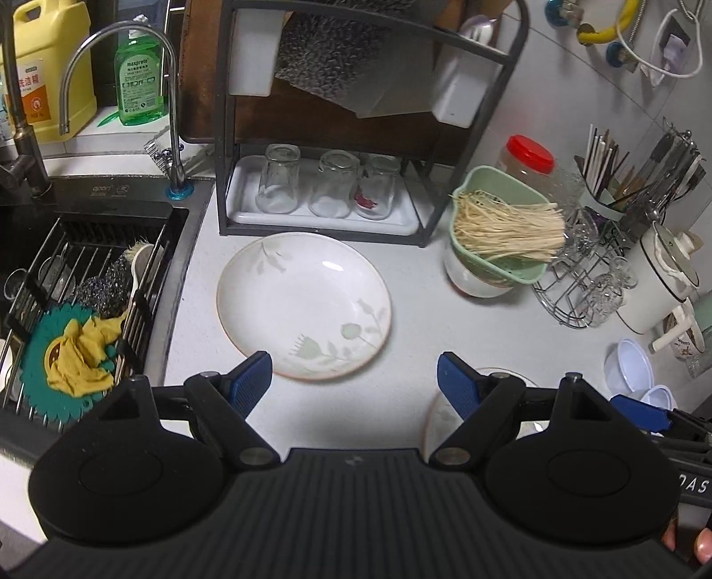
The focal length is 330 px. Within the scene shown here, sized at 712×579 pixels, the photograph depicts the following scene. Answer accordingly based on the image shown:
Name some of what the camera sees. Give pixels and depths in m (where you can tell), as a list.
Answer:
- dark rack (326, 231)
- sink (194, 215): 0.415 m
- lone flowered plate (305, 305): 0.369 m
- white counter (414, 339): 0.382 m

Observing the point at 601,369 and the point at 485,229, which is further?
the point at 601,369

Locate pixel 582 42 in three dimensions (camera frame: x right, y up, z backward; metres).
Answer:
(0.380, 0.396, -0.347)

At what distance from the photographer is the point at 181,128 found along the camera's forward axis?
374 mm

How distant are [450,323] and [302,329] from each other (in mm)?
186

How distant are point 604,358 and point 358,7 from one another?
1.994 feet

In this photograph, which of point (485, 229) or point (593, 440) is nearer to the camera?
point (593, 440)

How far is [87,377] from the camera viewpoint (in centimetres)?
29.5

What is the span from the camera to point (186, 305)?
1.095 feet

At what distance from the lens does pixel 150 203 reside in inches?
16.16

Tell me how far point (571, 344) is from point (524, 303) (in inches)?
4.20

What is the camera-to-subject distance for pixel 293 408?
0.299 metres

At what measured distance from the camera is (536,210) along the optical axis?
382 mm

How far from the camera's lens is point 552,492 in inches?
1.72

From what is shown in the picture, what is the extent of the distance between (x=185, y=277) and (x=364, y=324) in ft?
0.704

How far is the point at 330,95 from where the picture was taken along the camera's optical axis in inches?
11.72

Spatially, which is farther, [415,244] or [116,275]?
[415,244]

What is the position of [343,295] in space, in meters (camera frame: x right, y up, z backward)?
(-0.014, -0.018, -0.386)
